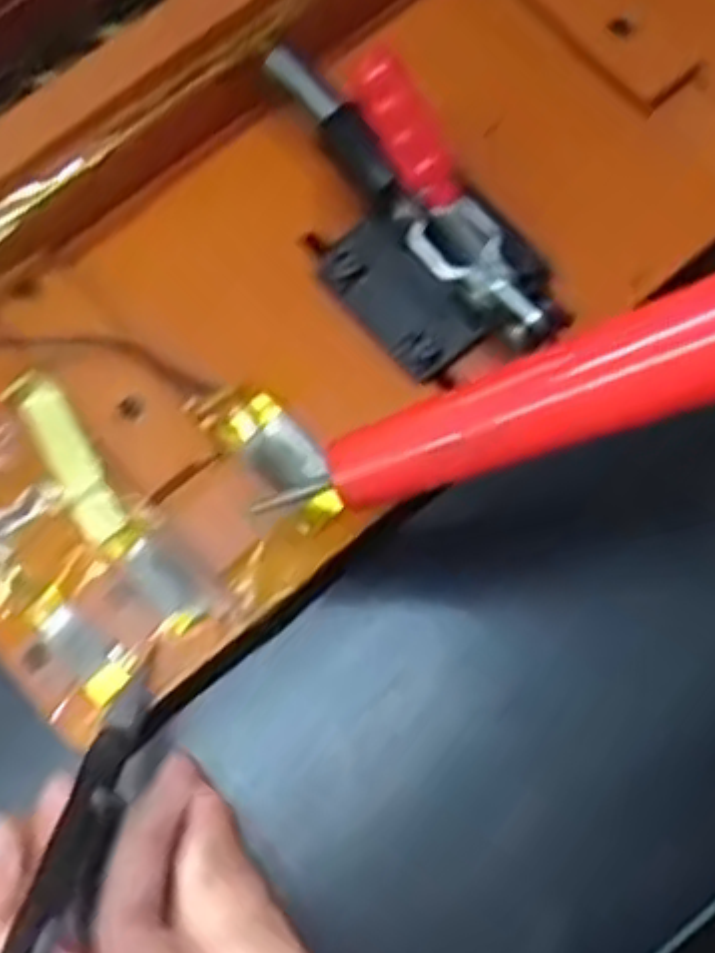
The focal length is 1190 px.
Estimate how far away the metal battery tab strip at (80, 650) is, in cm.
33.6
